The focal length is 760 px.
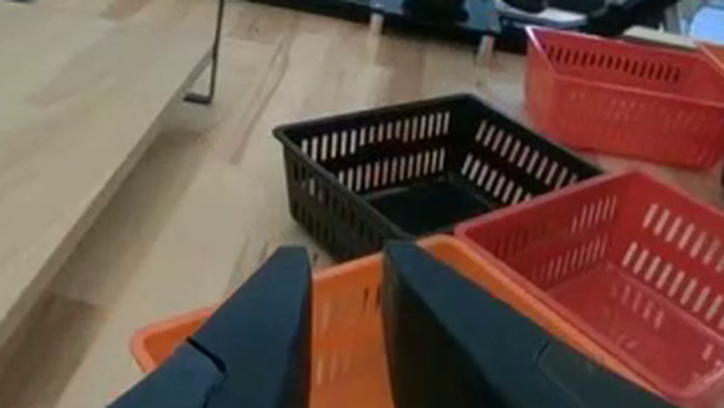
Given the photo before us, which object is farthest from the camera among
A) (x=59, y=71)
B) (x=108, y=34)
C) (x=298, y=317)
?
(x=108, y=34)

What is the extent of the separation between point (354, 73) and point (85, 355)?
15.55 inches

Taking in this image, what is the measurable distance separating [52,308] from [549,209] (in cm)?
25.2

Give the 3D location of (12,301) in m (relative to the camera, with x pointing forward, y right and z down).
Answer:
(0.282, -0.135, 0.038)

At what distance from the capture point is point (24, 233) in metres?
0.322

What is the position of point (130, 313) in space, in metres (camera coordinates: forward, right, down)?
(0.356, -0.111, 0.052)

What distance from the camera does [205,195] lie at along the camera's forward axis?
0.451m

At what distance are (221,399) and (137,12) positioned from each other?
0.671 m

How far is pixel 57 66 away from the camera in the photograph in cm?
47.0

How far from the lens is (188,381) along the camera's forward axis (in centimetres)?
6.6

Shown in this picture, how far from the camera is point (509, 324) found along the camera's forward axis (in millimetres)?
81

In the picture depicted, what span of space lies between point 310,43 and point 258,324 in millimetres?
648

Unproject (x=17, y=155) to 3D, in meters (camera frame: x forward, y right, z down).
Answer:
(0.376, -0.180, -0.025)

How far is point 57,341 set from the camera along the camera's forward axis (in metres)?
0.331

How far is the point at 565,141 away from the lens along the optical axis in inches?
24.13

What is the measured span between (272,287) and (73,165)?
322 millimetres

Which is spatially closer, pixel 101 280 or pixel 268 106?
pixel 101 280

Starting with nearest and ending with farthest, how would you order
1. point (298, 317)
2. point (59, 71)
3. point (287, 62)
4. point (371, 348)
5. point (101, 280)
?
1. point (298, 317)
2. point (371, 348)
3. point (101, 280)
4. point (59, 71)
5. point (287, 62)

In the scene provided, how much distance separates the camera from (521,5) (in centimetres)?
83.5

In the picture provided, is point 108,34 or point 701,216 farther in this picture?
point 108,34

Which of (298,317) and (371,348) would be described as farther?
(371,348)

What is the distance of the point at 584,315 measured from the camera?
42.5 cm
